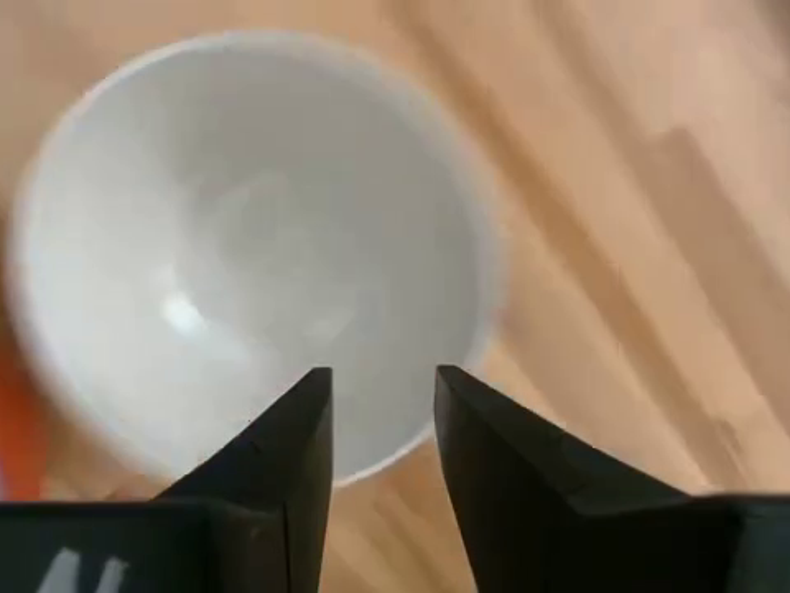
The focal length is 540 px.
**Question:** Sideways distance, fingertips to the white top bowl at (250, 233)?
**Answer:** Approximately 51 millimeters left.

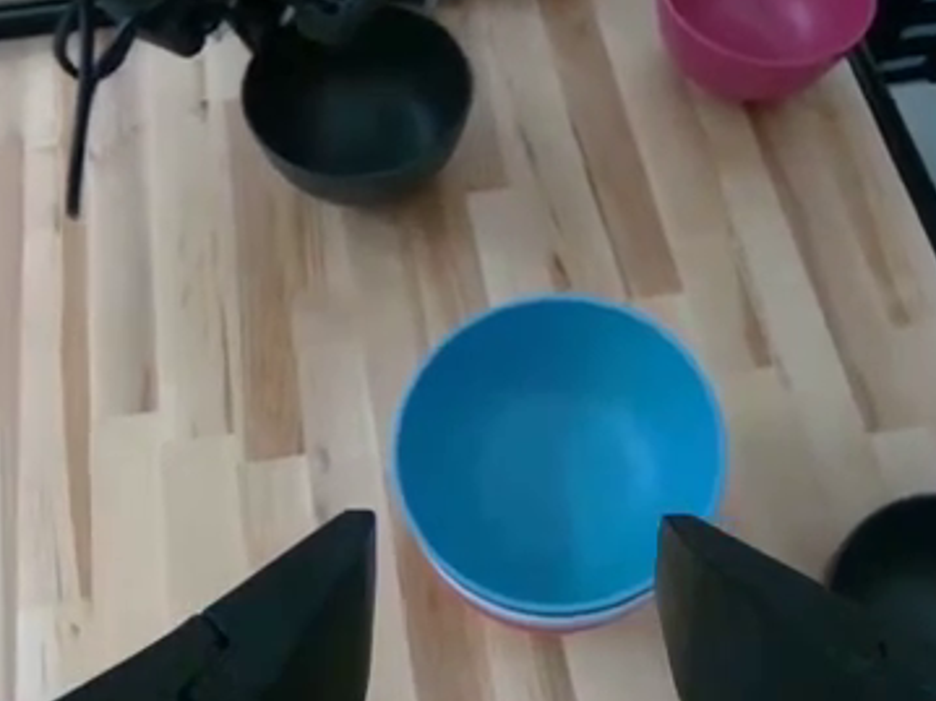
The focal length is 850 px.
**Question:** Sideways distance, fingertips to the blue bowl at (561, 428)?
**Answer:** Approximately 44 millimeters right.

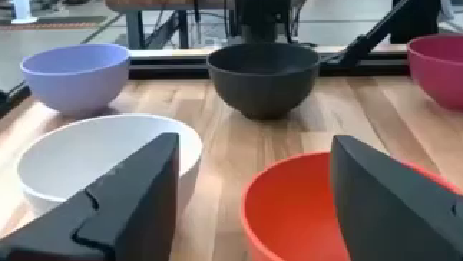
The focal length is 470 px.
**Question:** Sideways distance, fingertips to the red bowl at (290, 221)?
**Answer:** Approximately 42 millimeters right.

